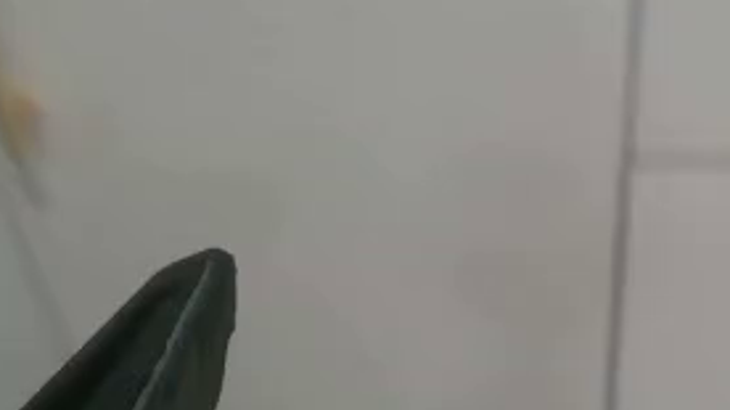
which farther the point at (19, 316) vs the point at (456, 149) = The point at (19, 316).
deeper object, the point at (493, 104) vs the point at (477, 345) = The point at (477, 345).
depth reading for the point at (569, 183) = 56.7 cm.
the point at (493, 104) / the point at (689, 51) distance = 12.2 cm.
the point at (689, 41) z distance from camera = 49.7 cm.
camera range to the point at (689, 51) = 50.0 cm.
